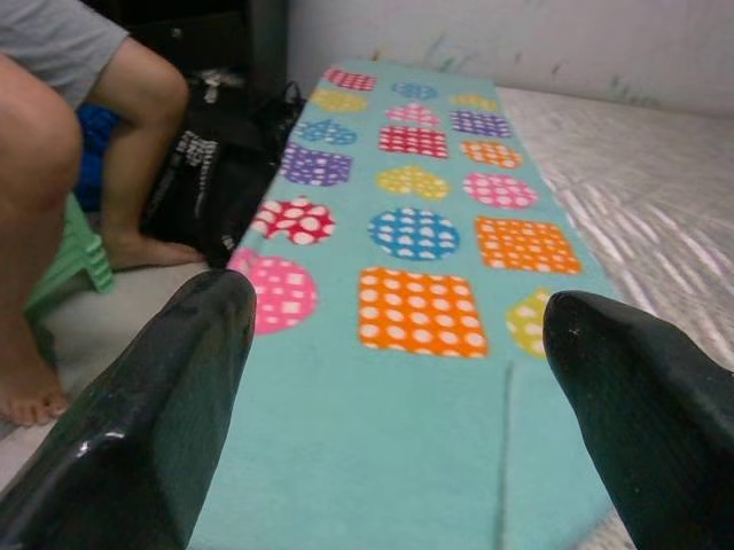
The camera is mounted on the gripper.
Can you tell me whether the spot at column 228, row 350 or the blanket at pixel column 436, row 345 is closer to the camera?
Answer:
spot at column 228, row 350
I want to know how far the spot at column 531, row 297 is from the blanket at pixel column 436, row 345. Measure in m. Digits only.
Answer:
0.157
Which sits closer to the camera, the spot at column 250, row 464 or the spot at column 696, row 241, in this frame?
Answer:
spot at column 250, row 464
How far does the spot at column 412, row 226 lie from the point of view of this shot (m)? Digits only.
Answer:
0.655
depth of the spot at column 531, row 297
Measure in m. Digits only.
Answer:
0.550
